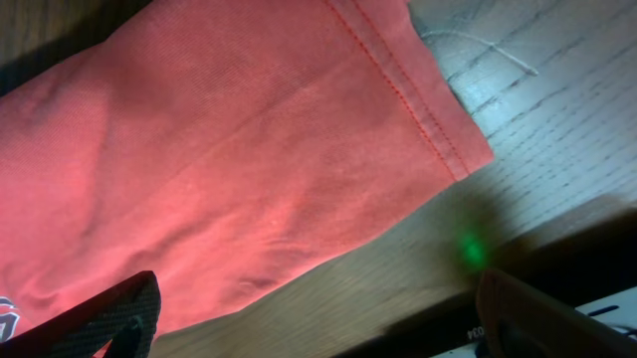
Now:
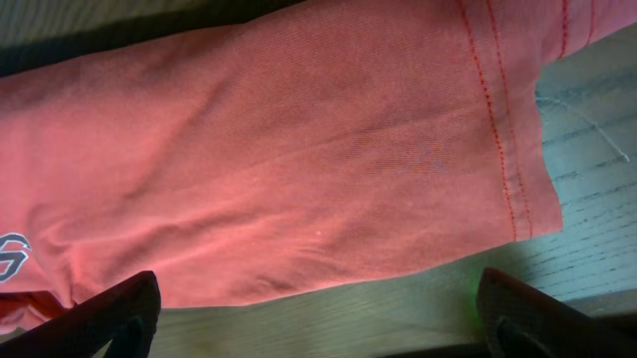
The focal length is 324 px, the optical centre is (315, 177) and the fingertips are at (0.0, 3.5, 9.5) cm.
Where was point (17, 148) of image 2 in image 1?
out of view
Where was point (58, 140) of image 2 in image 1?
out of view
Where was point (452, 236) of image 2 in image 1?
[395, 192]
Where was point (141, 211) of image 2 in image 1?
[101, 245]
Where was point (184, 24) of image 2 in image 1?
[66, 49]
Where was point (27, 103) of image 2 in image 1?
out of view
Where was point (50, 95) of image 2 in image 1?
out of view
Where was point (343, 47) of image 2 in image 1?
[205, 33]
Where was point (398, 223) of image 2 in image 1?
[339, 193]
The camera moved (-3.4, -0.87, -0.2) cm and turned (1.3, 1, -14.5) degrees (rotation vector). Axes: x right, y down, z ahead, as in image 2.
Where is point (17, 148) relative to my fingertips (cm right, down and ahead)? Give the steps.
Match in image 1: out of view, so can't triangulate
Depth by eye ≈ 15.9 cm
Right of the camera ≈ -14.8 cm
Down from the camera ≈ -1.4 cm
From the fingertips = (right, down, depth) − fingertips = (-14.8, -1.4, 15.9) − (0.0, 3.5, 9.5) = (-14.8, -4.9, 6.4) cm
Is that point where the fingertips would close? no
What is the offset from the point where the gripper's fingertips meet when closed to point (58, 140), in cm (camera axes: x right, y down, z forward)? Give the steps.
Match in image 1: out of view, so can't triangulate
Depth by eye ≈ 15.2 cm
Right of the camera ≈ -12.2 cm
Down from the camera ≈ -1.8 cm
From the fingertips = (right, down, depth) − fingertips = (-12.2, -1.8, 15.2) − (0.0, 3.5, 9.5) = (-12.2, -5.3, 5.7) cm
Is that point where the fingertips would close? no
